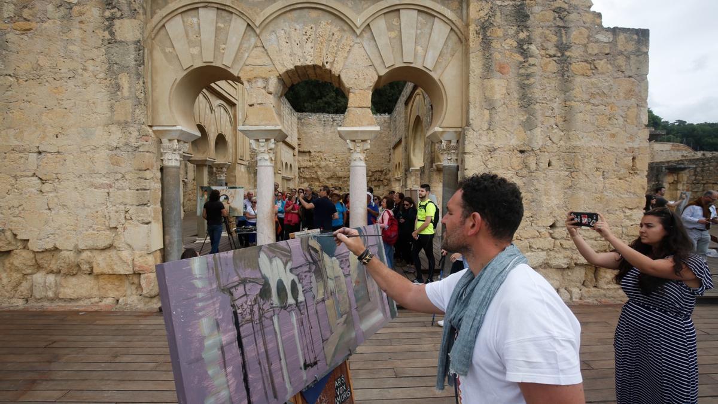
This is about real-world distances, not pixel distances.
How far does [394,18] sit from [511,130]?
7.59 feet

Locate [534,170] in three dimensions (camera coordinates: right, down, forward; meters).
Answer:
(2.49, -0.45, 5.34)

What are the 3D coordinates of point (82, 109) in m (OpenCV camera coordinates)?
(-3.78, -1.26, 5.13)

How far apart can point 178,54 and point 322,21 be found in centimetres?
208

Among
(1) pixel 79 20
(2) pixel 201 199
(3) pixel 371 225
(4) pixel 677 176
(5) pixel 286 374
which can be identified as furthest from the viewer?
(4) pixel 677 176

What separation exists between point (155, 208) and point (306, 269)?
13.0 feet

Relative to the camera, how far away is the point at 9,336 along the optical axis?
424 cm

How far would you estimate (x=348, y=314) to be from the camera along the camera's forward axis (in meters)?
2.57

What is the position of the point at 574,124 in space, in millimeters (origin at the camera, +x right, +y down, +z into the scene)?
(3053, -1092, 5320)

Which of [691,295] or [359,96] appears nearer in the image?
[691,295]

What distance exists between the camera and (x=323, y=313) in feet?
7.74

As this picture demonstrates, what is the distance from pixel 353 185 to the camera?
563 centimetres

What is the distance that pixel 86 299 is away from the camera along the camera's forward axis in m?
5.26

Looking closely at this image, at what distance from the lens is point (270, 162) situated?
5.62 m

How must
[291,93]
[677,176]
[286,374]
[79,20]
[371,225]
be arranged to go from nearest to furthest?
[286,374], [371,225], [79,20], [677,176], [291,93]

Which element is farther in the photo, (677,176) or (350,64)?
(677,176)

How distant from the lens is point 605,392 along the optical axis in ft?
10.4

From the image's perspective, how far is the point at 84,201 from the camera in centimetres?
515

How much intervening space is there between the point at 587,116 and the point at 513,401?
5.33m

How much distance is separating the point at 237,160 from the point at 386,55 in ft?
32.1

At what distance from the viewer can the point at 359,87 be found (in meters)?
5.40

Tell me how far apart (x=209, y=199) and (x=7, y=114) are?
3017 millimetres

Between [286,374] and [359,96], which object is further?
[359,96]
